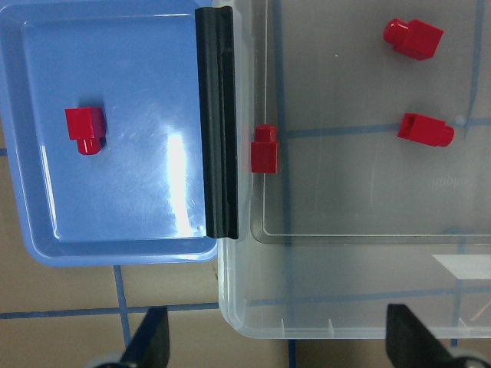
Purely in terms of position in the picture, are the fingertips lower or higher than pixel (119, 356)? higher
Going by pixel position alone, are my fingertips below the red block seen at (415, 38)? yes
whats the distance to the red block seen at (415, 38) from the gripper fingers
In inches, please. 14.6 in
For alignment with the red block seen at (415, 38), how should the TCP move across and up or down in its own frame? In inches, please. 6.9 in right, then 7.7 in up
